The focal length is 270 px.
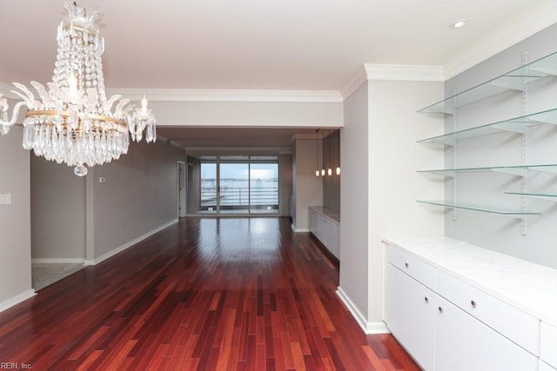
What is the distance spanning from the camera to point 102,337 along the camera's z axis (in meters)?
2.50

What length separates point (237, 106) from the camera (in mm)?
3215

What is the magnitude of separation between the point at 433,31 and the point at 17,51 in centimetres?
336

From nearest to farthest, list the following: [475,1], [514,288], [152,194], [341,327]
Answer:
[514,288] → [475,1] → [341,327] → [152,194]

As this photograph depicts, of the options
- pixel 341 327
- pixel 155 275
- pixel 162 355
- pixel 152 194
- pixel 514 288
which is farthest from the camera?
pixel 152 194

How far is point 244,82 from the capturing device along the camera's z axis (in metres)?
2.95

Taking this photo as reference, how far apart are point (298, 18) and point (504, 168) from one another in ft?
5.57

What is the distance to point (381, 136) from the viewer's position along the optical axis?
2598 mm

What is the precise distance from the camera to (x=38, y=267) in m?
4.51

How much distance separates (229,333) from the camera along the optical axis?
8.45ft

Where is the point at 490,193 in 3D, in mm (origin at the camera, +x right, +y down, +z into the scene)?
(1648, 61, 2086)

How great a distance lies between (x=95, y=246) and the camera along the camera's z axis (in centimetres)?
465

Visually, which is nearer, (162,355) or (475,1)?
(475,1)

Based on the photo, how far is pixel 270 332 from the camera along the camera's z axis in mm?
2582

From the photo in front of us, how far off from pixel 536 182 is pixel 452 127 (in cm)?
94

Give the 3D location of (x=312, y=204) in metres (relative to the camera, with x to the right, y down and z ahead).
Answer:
(0.99, 0.55, 7.74)

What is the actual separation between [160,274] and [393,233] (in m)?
3.48

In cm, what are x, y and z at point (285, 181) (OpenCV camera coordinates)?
(26, -17, 1060)

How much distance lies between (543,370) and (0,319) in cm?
440

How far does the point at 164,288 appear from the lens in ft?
11.9

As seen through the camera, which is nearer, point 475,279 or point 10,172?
point 475,279

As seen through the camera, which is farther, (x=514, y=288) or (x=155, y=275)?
(x=155, y=275)

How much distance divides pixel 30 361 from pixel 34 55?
2.56 meters
